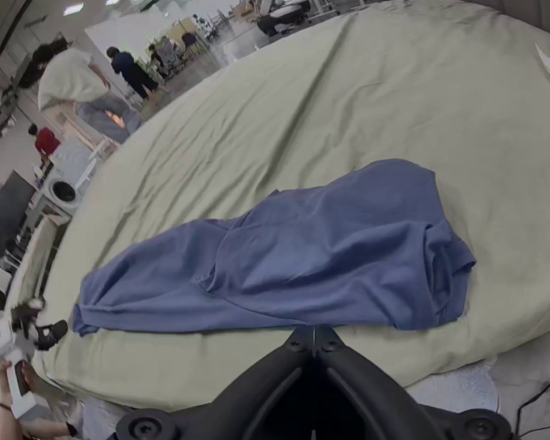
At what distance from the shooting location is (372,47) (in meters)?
0.433

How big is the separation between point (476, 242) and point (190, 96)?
3.407 feet

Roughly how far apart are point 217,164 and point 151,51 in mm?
7326

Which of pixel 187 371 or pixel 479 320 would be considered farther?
pixel 187 371

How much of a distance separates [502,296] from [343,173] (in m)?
0.203

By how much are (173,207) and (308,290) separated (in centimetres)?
31.2

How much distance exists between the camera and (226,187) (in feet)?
1.161

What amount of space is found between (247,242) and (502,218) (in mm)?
235

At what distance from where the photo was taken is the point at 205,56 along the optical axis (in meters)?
5.086

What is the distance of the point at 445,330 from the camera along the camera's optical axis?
13.2 centimetres

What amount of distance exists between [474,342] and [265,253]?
182mm

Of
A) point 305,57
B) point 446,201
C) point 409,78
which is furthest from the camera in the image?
point 305,57

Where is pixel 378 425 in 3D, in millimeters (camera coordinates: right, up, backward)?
(25, -54, -45)

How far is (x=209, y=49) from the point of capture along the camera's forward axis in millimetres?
5347

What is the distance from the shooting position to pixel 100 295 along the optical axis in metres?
0.335

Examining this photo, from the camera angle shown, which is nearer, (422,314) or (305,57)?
(422,314)

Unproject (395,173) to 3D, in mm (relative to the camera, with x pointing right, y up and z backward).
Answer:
(101, 40, -188)

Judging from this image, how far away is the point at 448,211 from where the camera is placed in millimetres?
179

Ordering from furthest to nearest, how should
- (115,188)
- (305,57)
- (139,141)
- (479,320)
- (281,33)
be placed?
(281,33), (139,141), (115,188), (305,57), (479,320)

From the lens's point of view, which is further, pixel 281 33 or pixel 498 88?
pixel 281 33

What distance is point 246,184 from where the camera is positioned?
0.331 m

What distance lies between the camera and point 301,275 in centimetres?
18.5

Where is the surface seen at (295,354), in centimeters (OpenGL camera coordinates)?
(0.6, -5.0, -8.2)
